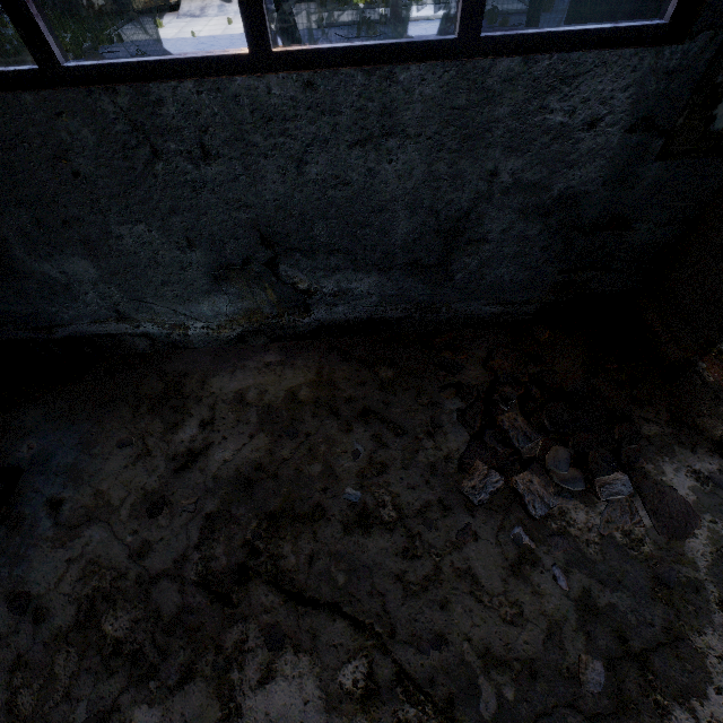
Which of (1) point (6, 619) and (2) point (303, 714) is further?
(1) point (6, 619)

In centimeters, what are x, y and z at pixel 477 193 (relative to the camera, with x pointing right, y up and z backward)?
(97, 141, -304)

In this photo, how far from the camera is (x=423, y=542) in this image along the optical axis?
2990 millimetres

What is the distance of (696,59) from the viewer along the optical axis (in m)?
2.39

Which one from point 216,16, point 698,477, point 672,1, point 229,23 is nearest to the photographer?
point 672,1

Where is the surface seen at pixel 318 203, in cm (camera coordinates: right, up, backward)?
(-36, 132, -303)

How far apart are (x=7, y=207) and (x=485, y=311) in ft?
14.8

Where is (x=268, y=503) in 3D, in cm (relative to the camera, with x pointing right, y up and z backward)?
(-83, -127, -324)

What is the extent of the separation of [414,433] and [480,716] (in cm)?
204

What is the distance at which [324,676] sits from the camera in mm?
2510

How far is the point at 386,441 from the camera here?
11.6 feet

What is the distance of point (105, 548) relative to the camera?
121 inches

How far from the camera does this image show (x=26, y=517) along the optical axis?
128 inches

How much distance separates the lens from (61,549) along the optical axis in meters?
3.08

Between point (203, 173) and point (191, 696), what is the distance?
148 inches

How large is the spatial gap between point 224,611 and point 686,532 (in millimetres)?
3731

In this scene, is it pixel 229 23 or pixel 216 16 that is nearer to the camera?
pixel 229 23

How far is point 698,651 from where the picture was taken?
2.50 m

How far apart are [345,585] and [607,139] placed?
399 centimetres

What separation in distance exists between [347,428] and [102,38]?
19.7 meters

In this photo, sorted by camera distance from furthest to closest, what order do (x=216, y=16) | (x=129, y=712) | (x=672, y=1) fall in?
(x=216, y=16), (x=129, y=712), (x=672, y=1)

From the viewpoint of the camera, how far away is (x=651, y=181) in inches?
120
